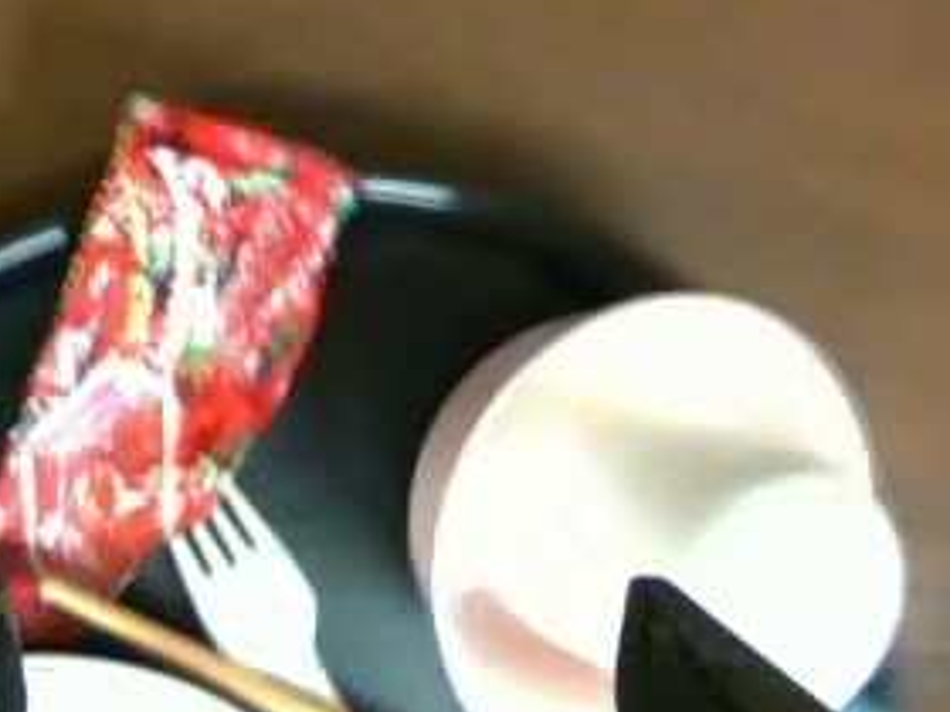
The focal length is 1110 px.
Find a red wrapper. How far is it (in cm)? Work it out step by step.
Position in the image: (174, 364)
Endpoints: (84, 580), (253, 126)
Apparent size = √((253 - 84)² + (580 - 126)²) = 484 px
True size ≈ 11.3 cm
Distance from the camera = focal length · true size / apparent size = 1110 · 11.3 / 484 = 25.9 cm
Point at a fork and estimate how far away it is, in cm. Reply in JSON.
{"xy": [262, 588], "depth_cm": 27.4}
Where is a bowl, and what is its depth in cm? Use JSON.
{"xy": [649, 534], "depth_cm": 24.7}
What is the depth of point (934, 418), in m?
0.353
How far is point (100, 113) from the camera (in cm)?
27.0
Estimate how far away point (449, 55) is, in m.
0.298
